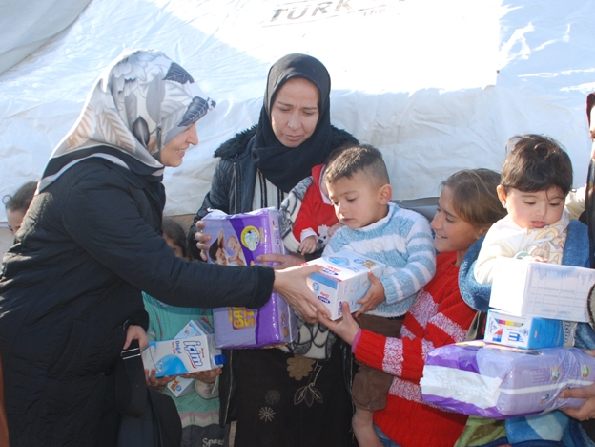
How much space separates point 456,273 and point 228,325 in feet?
2.56

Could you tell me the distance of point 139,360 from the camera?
8.10 feet

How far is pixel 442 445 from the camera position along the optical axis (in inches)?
94.0

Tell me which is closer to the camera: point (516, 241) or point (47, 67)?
point (516, 241)

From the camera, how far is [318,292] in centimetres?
232

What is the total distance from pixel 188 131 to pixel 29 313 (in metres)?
0.74

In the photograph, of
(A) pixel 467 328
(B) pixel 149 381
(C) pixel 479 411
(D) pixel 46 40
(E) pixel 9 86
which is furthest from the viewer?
(D) pixel 46 40

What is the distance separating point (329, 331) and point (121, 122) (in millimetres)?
993

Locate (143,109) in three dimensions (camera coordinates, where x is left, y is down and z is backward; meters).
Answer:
(0.47, -0.34, -2.40)

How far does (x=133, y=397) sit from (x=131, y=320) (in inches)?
9.9

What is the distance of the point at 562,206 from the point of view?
81.6 inches

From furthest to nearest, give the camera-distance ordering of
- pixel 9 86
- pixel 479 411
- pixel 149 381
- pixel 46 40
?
pixel 46 40
pixel 9 86
pixel 149 381
pixel 479 411

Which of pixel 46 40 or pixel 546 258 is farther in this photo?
pixel 46 40

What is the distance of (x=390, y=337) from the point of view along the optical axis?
2.37m

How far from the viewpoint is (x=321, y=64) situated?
9.81ft

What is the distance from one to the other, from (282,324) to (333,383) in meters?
0.37

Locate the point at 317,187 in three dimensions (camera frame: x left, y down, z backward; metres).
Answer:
(-0.07, -0.13, -2.86)

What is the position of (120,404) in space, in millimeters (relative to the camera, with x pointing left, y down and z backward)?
(556, 569, -2410)

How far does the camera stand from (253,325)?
2600 millimetres

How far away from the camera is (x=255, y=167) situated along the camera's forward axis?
2.98 m

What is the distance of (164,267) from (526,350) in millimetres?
1050

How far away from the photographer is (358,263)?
2.46 metres

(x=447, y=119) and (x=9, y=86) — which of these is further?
(x=9, y=86)
